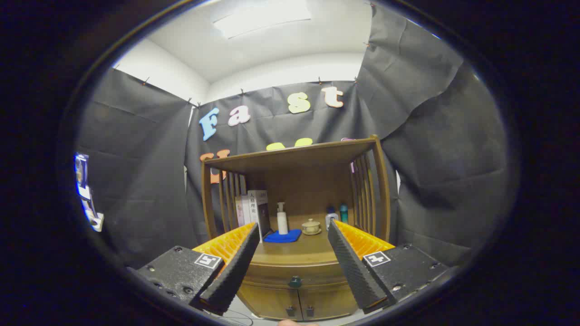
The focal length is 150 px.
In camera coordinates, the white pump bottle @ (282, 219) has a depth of 0.632 m.
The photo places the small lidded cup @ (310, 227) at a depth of 0.584 m.
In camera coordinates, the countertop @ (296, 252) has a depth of 0.419 m.
